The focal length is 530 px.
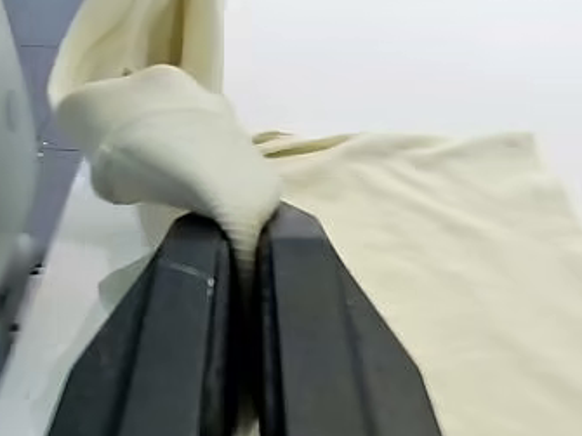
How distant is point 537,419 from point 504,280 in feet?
0.25

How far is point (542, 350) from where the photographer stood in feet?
0.93

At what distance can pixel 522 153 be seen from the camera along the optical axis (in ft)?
1.24

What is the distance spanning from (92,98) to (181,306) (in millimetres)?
60

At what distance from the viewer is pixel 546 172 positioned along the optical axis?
36.6 centimetres

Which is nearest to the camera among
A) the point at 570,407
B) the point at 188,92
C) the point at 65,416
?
the point at 65,416

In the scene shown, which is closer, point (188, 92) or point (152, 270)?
point (152, 270)

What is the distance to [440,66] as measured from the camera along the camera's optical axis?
445mm

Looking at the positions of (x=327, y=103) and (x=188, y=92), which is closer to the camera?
(x=188, y=92)

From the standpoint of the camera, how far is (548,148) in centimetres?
38.4

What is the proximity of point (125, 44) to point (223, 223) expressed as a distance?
0.359ft

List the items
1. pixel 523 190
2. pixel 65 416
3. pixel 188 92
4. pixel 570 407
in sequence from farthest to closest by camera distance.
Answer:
1. pixel 523 190
2. pixel 570 407
3. pixel 188 92
4. pixel 65 416

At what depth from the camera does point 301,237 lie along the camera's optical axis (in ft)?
0.24

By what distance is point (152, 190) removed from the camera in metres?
0.09

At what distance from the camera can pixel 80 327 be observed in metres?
0.27

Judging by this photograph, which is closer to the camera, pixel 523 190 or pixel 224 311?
pixel 224 311

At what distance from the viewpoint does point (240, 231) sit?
78 millimetres

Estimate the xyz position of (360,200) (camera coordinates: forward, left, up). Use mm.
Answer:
(338, -44, 11)

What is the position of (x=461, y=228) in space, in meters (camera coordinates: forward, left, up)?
(0.330, -0.102, -0.006)

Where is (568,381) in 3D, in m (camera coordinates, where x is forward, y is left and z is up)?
(0.272, -0.133, -0.078)

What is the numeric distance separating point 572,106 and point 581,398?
0.24 metres

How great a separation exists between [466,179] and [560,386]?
138mm

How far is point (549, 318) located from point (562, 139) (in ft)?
0.52
